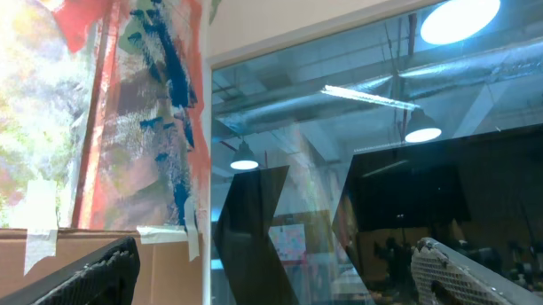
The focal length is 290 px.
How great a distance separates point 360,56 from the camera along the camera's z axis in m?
0.973

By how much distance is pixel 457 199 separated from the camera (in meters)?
0.757

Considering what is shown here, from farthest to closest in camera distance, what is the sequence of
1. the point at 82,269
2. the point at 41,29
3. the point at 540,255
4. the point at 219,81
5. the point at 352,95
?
the point at 219,81
the point at 352,95
the point at 540,255
the point at 41,29
the point at 82,269

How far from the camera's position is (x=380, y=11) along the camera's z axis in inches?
38.26

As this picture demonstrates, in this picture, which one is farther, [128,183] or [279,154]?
[279,154]

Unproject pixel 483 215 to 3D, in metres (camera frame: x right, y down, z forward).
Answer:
(0.545, 0.160, 0.728)

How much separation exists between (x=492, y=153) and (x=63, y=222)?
1.022 metres

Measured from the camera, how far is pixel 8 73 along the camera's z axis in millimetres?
523

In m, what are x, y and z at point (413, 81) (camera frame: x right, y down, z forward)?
(0.438, -0.221, 0.883)

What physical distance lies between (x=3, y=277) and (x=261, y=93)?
2.773 feet

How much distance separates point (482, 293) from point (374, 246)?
812mm

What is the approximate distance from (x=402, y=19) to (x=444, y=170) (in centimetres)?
52.3

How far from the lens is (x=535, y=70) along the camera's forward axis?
2.514 ft

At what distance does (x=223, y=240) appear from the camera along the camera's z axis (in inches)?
38.66

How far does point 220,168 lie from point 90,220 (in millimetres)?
494

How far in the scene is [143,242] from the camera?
726 millimetres

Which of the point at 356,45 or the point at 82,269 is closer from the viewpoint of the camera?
the point at 82,269

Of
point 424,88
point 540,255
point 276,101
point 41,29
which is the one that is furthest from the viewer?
point 276,101

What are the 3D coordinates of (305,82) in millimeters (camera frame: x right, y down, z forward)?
(122, -248, 1026)

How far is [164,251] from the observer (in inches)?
30.95

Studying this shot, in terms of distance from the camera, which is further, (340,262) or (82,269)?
(340,262)

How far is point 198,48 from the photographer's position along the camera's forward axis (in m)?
1.156

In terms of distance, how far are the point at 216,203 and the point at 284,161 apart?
0.286 meters
